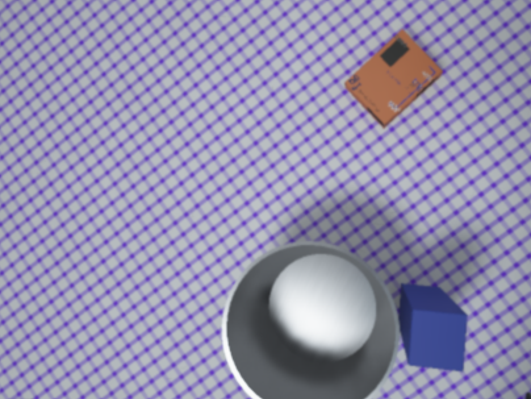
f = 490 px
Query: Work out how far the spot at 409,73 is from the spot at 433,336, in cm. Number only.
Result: 32
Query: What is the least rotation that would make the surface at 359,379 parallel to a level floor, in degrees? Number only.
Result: 82
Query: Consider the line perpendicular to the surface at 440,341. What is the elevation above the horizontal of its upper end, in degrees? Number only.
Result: 90
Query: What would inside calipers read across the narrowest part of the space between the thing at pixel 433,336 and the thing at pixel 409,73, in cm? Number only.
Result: 20
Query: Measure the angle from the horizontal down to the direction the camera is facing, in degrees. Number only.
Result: 77
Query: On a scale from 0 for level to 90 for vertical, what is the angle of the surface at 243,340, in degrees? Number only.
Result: 82
